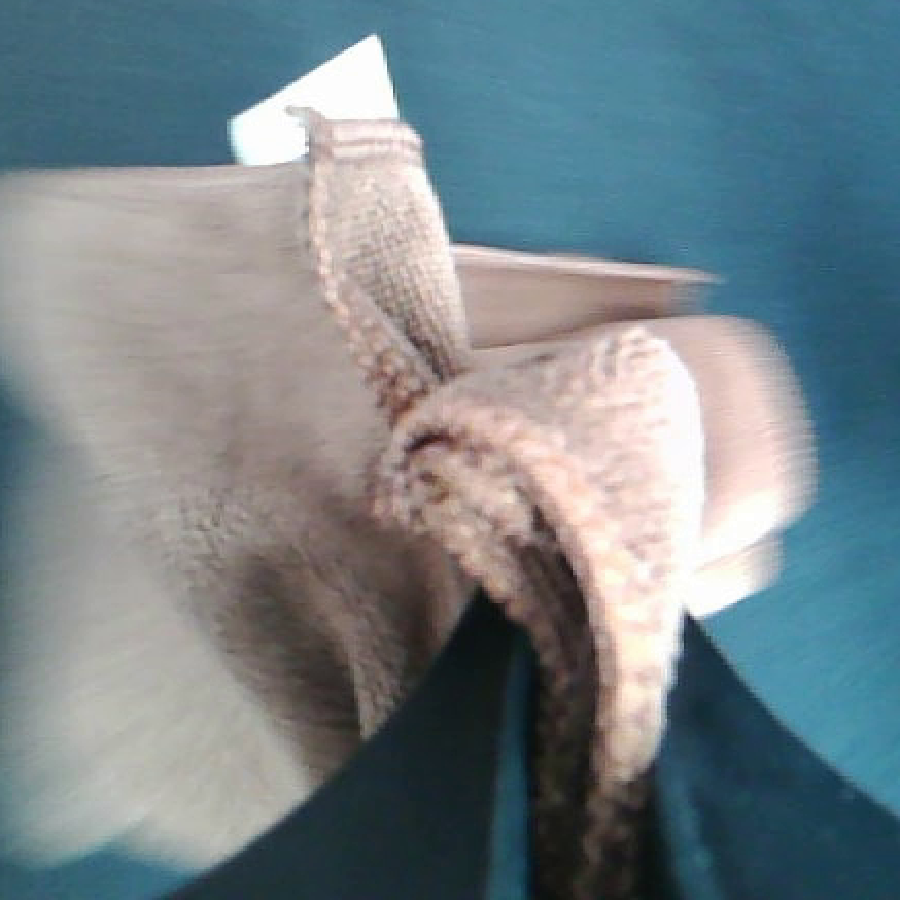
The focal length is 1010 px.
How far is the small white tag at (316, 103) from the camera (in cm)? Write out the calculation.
Real size ~ 4.6 cm
Edges: (230, 139), (388, 75)
Apparent size = sqrt((388 - 230)**2 + (139 - 75)**2) = 170 px
Depth = focal length * real size / apparent size = 1010 * 4.6 / 170 = 27.3 cm
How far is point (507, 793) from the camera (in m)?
0.071
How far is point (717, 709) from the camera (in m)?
0.083
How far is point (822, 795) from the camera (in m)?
0.071
